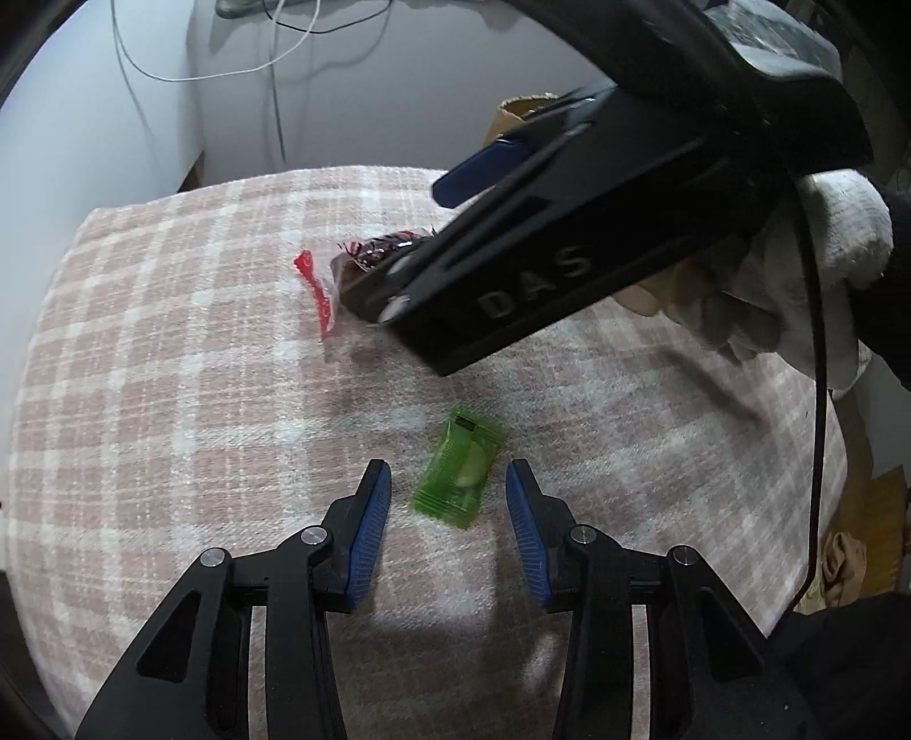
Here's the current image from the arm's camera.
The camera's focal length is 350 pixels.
Q1. teleop here, will the small green snack packet fit between the pads at 3.3 centimeters open?
A1. Yes

